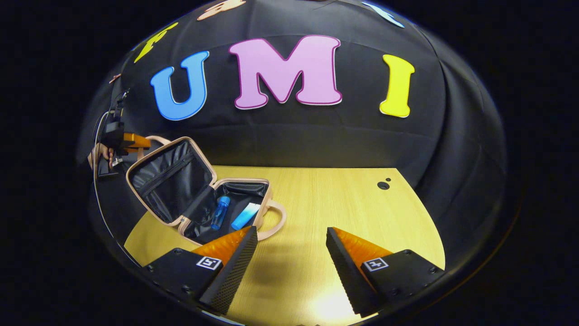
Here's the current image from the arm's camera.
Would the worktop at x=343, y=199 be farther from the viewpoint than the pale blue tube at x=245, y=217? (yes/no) yes
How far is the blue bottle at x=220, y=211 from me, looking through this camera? 42.9 centimetres
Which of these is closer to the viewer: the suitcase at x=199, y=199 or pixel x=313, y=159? the suitcase at x=199, y=199
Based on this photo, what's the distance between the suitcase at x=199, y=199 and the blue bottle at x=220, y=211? 8.6 centimetres
